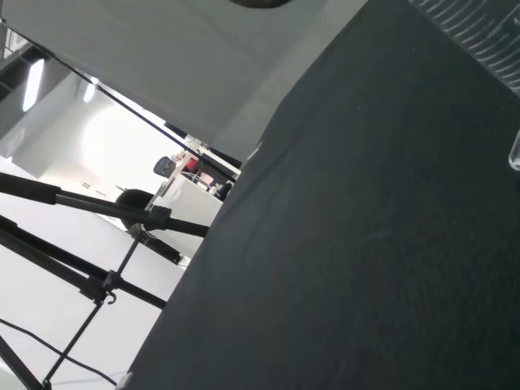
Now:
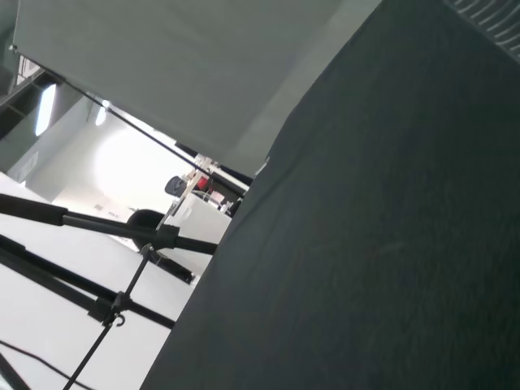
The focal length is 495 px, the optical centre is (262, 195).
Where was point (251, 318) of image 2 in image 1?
[244, 298]
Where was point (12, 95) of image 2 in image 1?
[0, 68]
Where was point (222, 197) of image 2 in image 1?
[211, 179]
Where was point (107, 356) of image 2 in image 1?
[95, 333]
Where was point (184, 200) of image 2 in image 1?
[173, 181]
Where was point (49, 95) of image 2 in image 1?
[37, 70]
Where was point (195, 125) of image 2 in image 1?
[186, 106]
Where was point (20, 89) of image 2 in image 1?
[7, 63]
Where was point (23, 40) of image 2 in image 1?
[13, 15]
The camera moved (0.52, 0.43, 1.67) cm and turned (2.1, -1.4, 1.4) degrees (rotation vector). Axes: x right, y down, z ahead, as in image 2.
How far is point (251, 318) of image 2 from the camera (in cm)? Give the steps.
Match in image 1: (244, 298)
Lens distortion: small
With the camera's turn undone = (244, 298) rotated by (-2.1, 1.4, -1.4) degrees = (259, 317)
Disparity in x = 259 − 251 = 8 px, too small to triangulate
Estimated depth ≈ 35.6 cm
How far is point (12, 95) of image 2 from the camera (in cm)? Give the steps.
Match in image 1: (0, 68)
Lens distortion: small
With the camera's turn undone = (0, 68) rotated by (-2.1, 1.4, -1.4) degrees = (15, 95)
Disparity in x = 15 − 12 = 3 px, too small to triangulate
Estimated depth ≈ 683.4 cm
